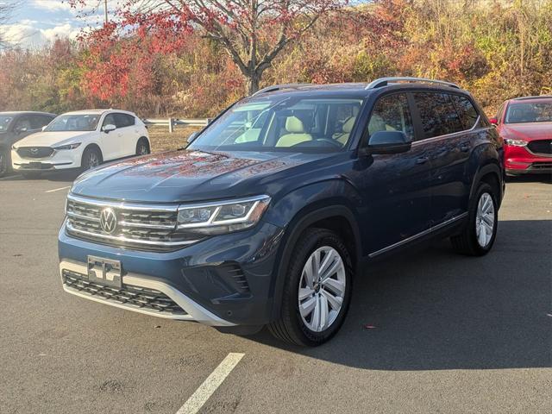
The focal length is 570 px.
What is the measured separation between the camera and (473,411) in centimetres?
306

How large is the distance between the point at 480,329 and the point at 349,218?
1251 mm

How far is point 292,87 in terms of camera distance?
18.4 feet

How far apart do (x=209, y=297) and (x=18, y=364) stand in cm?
138

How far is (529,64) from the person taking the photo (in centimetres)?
2327

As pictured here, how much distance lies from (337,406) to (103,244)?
71.1 inches

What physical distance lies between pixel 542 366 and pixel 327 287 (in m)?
1.44

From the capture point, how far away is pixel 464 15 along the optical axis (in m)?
26.1

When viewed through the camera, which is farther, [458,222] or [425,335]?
[458,222]

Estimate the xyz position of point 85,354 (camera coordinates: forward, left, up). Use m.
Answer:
(3.84, 1.28, -0.99)

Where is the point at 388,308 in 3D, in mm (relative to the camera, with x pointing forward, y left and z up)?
(4637, -913, -822)

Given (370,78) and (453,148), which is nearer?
(453,148)

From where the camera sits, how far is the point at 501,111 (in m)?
12.3

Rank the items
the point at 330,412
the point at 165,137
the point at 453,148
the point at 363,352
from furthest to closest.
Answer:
the point at 165,137, the point at 453,148, the point at 363,352, the point at 330,412

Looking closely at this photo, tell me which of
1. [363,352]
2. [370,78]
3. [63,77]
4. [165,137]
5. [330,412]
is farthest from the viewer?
[63,77]

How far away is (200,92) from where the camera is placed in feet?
102

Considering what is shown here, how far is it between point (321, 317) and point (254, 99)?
244cm

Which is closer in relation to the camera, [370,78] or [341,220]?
[341,220]

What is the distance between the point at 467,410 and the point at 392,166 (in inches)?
81.2

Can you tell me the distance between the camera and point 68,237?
405 cm

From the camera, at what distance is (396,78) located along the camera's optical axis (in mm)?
5273

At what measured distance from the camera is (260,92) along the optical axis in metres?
5.62

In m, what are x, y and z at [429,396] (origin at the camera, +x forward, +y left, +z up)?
(3.23, -0.87, -1.07)
